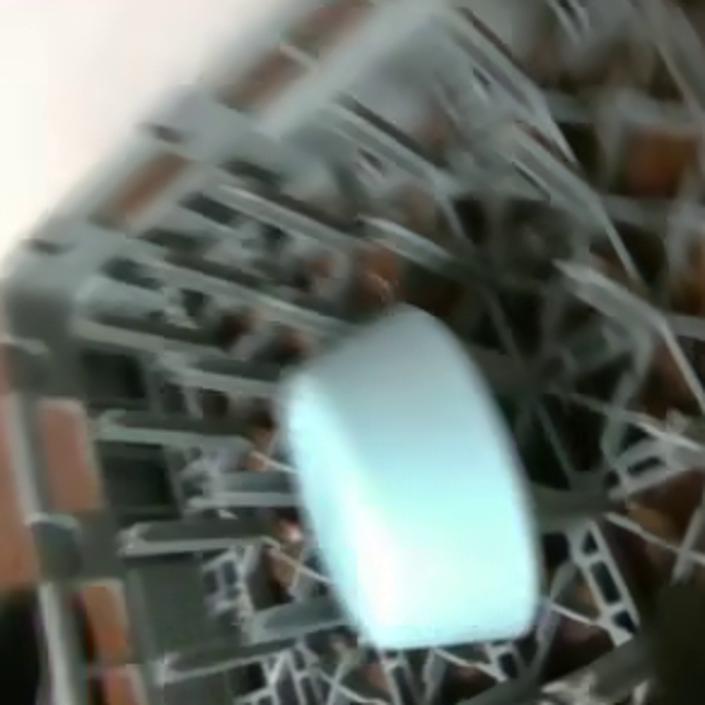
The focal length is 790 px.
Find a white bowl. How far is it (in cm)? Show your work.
Location: (414, 486)
Edge pixels: (356, 331), (466, 641)
Span in the image = √((466 − 356)² + (641 − 331)²) = 329 px
Actual span ≈ 10.1 cm
Depth = focal length × actual span / span in the image = 790 × 10.1 / 329 = 24.3 cm
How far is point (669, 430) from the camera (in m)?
0.277
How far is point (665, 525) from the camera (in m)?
0.281
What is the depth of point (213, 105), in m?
0.341
